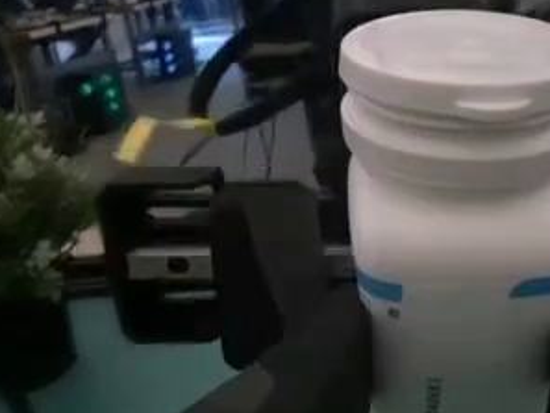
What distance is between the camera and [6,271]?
0.413 metres

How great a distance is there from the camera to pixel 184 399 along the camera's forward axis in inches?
17.25

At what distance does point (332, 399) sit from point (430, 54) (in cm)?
4.7

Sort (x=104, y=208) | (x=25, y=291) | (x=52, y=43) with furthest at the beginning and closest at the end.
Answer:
1. (x=52, y=43)
2. (x=25, y=291)
3. (x=104, y=208)

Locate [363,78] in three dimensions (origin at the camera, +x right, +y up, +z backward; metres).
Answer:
(0.012, 0.017, -0.078)

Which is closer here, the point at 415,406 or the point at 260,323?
the point at 415,406

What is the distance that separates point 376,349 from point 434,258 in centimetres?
2.1

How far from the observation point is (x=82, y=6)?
4535 mm

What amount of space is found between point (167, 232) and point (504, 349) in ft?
0.419

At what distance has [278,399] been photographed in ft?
0.219

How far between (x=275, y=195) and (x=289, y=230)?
15 mm

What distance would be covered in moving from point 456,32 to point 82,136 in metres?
4.380

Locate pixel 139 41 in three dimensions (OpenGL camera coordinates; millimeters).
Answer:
(-947, 1200, -4671)

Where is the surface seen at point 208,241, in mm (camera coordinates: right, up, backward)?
(-19, -10, -187)

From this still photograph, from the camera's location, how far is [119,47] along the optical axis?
4.653 meters

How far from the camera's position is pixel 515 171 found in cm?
7.5

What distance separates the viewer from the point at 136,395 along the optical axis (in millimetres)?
454

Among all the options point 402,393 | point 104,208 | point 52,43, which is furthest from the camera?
point 52,43

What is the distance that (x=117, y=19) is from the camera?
15.129ft

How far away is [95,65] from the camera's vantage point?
14.192 feet

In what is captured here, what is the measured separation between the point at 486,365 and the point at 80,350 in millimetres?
482

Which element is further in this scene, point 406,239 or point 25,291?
point 25,291
